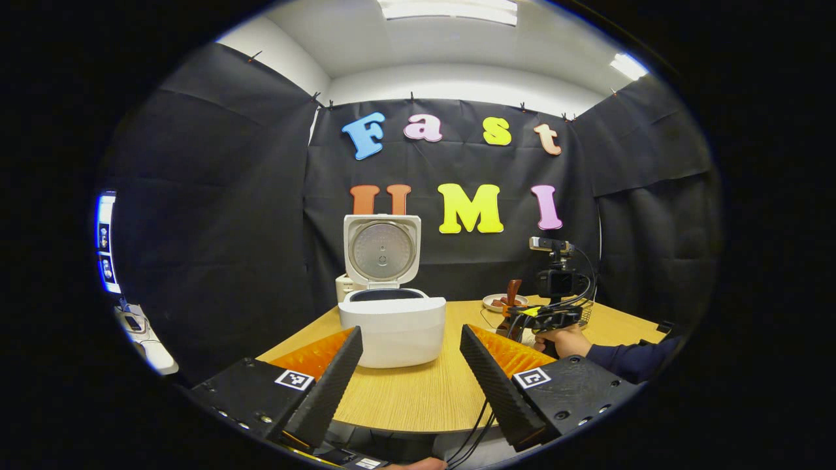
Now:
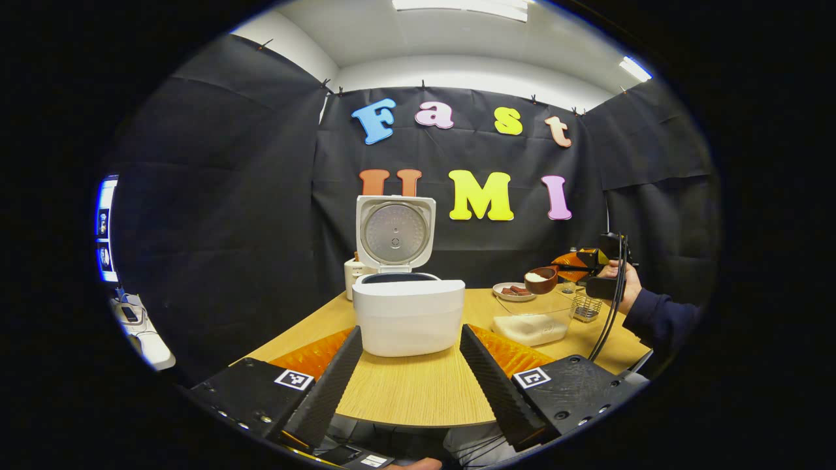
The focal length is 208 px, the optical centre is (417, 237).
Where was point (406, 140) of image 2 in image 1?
[395, 155]
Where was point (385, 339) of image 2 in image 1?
[373, 351]
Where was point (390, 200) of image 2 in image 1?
[376, 219]
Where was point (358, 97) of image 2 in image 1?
[348, 111]
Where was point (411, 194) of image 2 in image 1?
[400, 210]
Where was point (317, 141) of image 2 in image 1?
[308, 157]
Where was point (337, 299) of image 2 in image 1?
[329, 313]
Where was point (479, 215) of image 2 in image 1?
[469, 228]
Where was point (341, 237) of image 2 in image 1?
[333, 252]
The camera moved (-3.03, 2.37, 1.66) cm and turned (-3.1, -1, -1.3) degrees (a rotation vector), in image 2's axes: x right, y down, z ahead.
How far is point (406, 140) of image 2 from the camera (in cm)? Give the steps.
Match in image 1: (395, 155)
Lens distortion: too large to triangulate
Estimated depth ≈ 103.7 cm
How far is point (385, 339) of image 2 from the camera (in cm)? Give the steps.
Match in image 1: (373, 351)
Lens distortion: too large to triangulate
Estimated depth ≈ 34.2 cm
